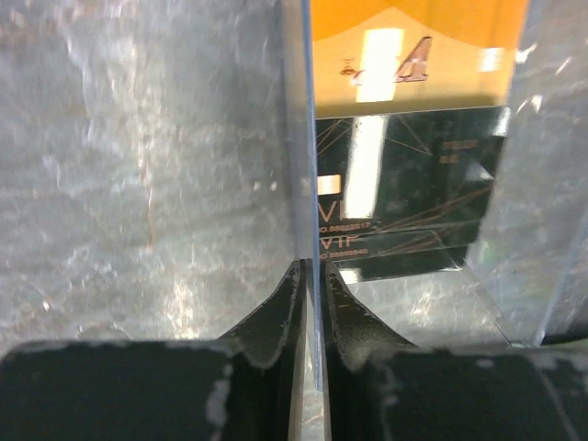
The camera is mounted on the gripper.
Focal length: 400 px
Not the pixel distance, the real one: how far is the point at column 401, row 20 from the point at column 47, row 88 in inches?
5.0
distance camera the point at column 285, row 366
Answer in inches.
2.3
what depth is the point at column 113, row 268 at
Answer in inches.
7.4
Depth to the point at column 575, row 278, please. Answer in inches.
9.6
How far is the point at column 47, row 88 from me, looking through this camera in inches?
5.6
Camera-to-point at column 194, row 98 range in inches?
5.9
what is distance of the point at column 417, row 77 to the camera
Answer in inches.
6.1
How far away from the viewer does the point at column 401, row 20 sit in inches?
5.6
